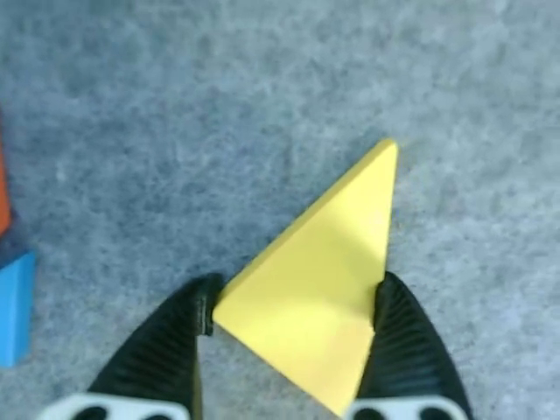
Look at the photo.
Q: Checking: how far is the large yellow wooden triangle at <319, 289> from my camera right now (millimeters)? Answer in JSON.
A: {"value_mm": 98}
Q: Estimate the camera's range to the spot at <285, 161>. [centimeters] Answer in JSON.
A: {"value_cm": 8.6}
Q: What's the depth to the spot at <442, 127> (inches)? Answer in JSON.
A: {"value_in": 3.3}
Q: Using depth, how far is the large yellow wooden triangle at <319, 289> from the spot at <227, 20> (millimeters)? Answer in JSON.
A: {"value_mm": 63}
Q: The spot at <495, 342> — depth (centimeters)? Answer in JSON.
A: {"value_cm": 10.4}
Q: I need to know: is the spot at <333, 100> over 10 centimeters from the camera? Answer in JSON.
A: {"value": false}
